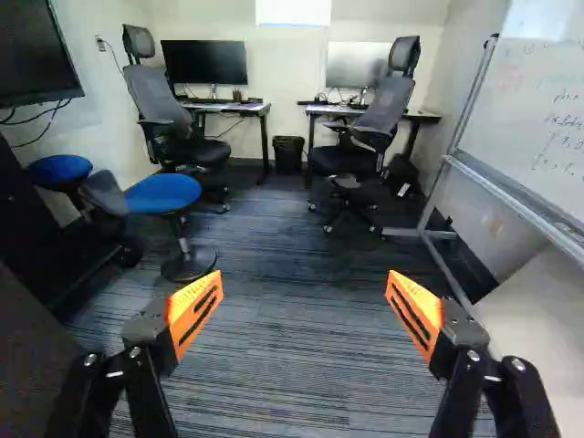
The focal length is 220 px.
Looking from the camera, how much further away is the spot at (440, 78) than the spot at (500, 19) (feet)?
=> 2.4
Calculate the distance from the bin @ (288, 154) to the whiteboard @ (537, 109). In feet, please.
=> 6.8
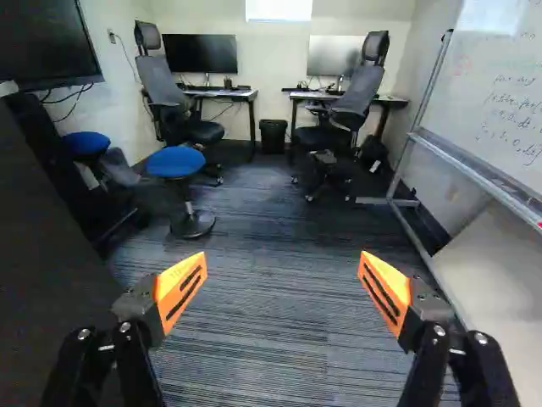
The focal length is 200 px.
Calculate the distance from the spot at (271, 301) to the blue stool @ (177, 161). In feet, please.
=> 3.1
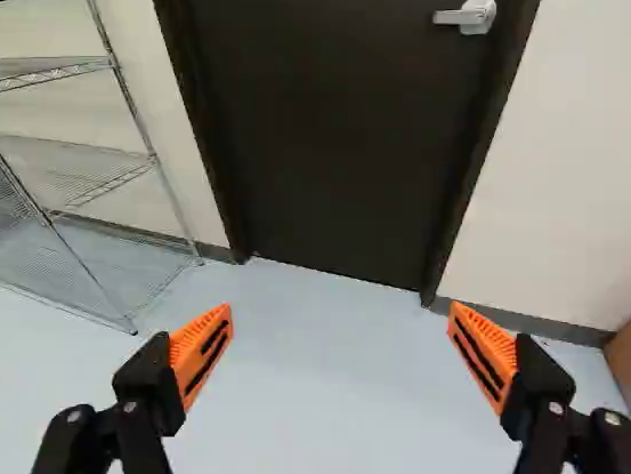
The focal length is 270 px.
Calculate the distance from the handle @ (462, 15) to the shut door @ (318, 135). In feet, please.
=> 1.7
